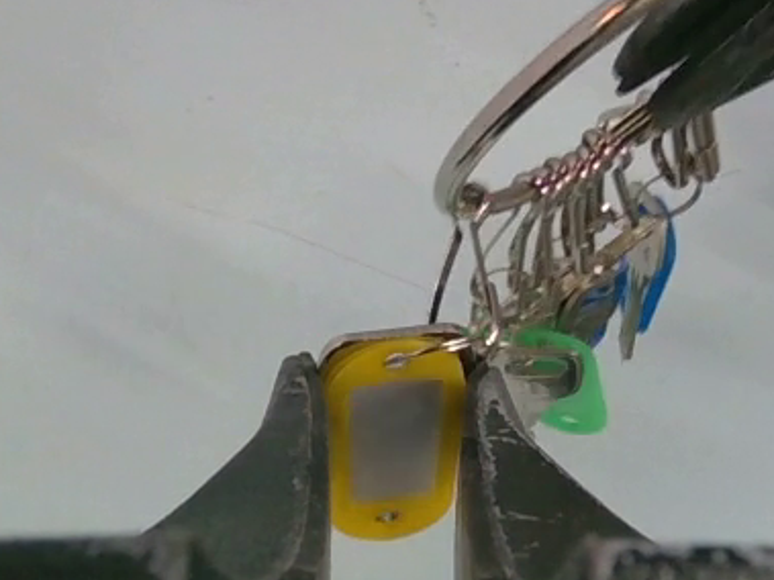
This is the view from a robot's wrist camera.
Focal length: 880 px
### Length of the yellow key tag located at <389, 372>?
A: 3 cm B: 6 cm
A

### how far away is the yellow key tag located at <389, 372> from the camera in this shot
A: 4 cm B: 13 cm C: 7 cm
B

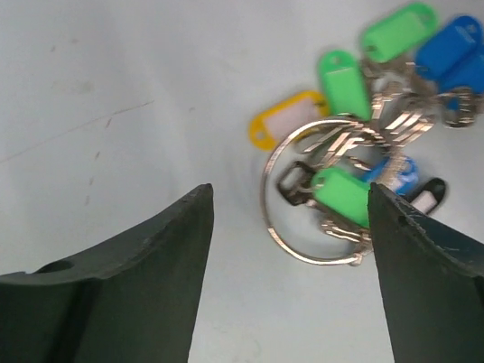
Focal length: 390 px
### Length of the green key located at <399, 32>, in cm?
5 cm.

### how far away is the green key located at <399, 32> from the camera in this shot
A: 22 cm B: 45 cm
A

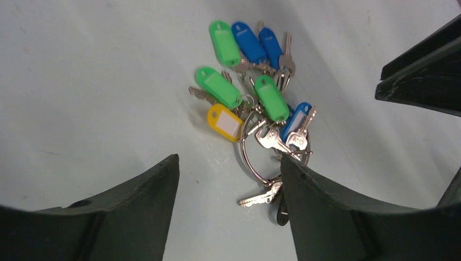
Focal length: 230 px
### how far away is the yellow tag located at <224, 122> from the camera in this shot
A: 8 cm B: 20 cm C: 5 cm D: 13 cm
B

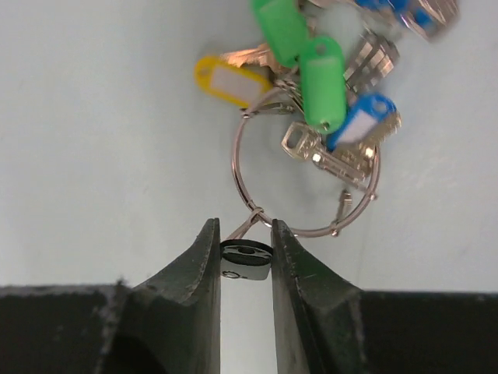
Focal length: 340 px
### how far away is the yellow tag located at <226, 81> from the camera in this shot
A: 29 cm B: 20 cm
B

